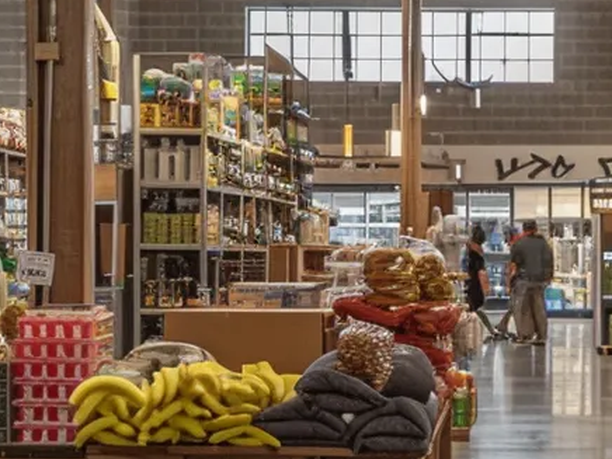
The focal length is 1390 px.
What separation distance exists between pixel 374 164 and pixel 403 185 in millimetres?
7723

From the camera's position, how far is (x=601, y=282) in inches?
662

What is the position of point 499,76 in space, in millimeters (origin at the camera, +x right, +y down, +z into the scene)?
(3012, -2390, 21534)

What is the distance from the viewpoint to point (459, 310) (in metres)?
7.17

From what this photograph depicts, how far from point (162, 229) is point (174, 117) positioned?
84 cm

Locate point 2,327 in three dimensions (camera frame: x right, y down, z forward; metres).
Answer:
(-1.11, 0.37, 5.58)

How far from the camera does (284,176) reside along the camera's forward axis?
1411cm

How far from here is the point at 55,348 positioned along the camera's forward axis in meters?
5.19

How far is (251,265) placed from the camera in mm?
12283

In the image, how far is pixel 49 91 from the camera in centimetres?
652

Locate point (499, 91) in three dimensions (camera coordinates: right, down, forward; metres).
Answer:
(3.01, -2.14, 21.49)

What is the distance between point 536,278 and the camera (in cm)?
1690

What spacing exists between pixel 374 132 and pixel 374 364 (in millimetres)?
16999

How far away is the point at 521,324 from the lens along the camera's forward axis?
1759cm

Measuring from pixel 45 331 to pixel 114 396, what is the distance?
39 cm

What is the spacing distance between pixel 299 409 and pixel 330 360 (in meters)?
0.25

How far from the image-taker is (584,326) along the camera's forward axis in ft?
69.4

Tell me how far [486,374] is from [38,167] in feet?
26.4
